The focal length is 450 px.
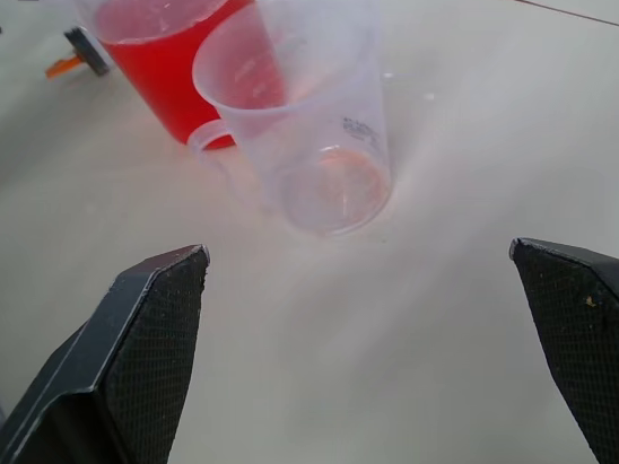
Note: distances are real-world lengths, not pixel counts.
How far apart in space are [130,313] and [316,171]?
16.7cm

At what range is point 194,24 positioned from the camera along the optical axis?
209mm

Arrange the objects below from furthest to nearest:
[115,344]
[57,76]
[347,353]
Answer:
[57,76] → [347,353] → [115,344]

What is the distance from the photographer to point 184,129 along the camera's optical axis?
0.254 meters

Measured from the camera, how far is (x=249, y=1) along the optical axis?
22.4cm

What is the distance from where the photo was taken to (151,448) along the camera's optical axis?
0.068m

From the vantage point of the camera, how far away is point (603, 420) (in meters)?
0.070

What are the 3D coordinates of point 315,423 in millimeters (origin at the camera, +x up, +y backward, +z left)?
(-73, -170, -2)

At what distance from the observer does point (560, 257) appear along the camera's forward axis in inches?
3.28

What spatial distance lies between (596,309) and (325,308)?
13.4 centimetres

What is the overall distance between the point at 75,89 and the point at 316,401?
0.298 m

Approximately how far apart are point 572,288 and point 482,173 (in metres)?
0.145

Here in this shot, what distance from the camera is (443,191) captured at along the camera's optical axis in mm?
214

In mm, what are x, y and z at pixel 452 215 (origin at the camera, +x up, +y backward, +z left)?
(8, -206, -66)

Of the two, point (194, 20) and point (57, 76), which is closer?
point (194, 20)

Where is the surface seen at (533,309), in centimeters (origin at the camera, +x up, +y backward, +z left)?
(-1.6, -9.3, -4.7)

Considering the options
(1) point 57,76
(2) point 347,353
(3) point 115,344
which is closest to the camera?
(3) point 115,344

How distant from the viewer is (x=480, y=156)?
21.9 cm

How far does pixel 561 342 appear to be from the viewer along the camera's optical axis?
0.268 ft

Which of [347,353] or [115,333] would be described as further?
[347,353]

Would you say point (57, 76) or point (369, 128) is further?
point (57, 76)
